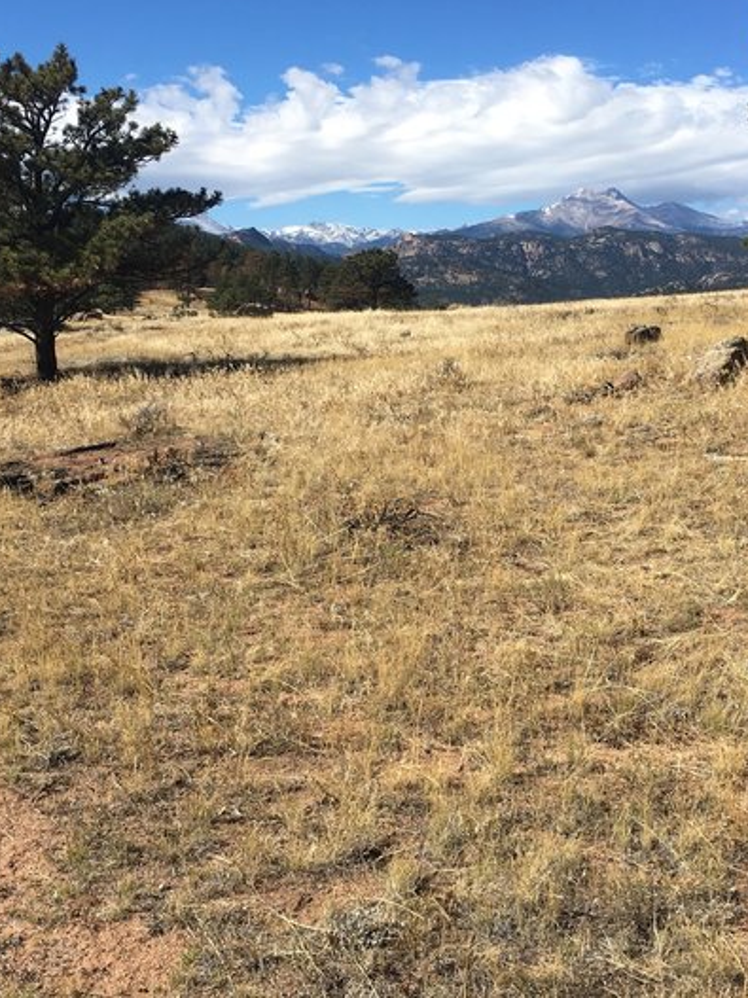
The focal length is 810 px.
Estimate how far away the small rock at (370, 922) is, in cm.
363.9
